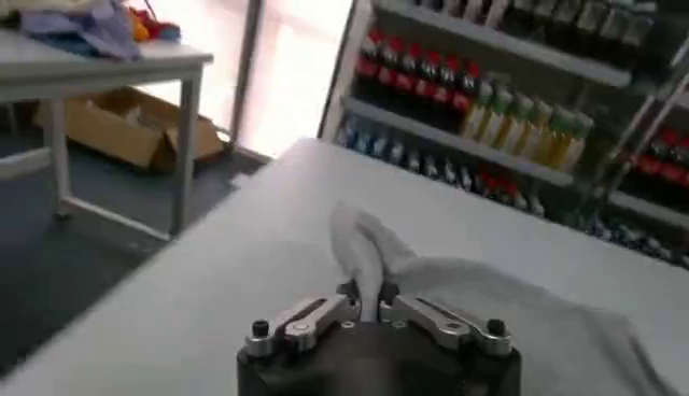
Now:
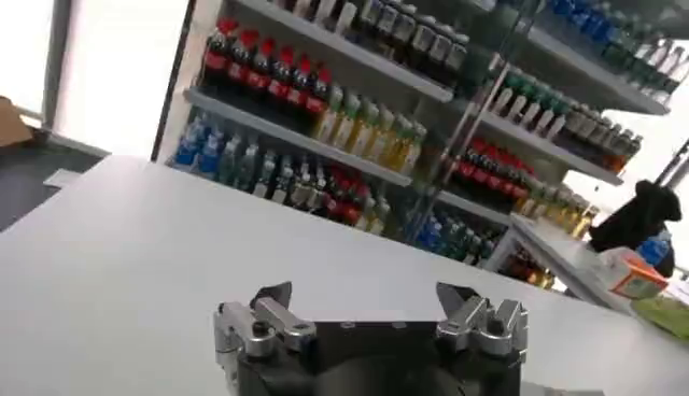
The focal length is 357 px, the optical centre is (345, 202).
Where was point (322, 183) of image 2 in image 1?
[467, 182]
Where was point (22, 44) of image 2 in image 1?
[221, 77]
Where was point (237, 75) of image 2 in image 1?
[386, 79]
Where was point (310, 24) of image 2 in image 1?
[459, 20]
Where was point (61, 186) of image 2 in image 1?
[241, 186]
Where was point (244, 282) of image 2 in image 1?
[418, 239]
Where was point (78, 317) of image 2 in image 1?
[297, 243]
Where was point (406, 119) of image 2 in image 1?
[566, 111]
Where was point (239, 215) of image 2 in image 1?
[405, 189]
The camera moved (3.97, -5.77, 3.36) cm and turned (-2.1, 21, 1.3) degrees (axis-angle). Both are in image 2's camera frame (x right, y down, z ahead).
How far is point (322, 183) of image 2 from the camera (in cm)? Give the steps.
In image 1: (467, 182)
Lens distortion: small
With the camera's turn undone = (467, 182) rotated by (2.1, -21, -1.3) degrees = (331, 169)
Disparity in y = 169 - 183 = -14 px
Pixels from centre = 169 - 202 = -33 px
Depth = (focal length * move down - pixels from centre * move ahead) / disparity = (357 * (-5.77) - (-33) * 3.36) / (-14) = (-2059.89 - (-110.88)) / (-14) = -1949.01 / (-14) = 139.2 cm
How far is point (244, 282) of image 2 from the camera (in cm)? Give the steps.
In image 1: (418, 239)
Lens distortion: small
With the camera's turn undone = (418, 239) rotated by (2.1, -21, -1.3) degrees = (286, 225)
Disparity in y = 225 - 282 = -57 px
Pixels from centre = 225 - 202 = 23 px
Depth = (focal length * move down - pixels from centre * move ahead) / disparity = (357 * (-5.77) - 23 * 3.36) / (-57) = (-2059.89 - 77.28) / (-57) = -2137.17 / (-57) = 37.5 cm
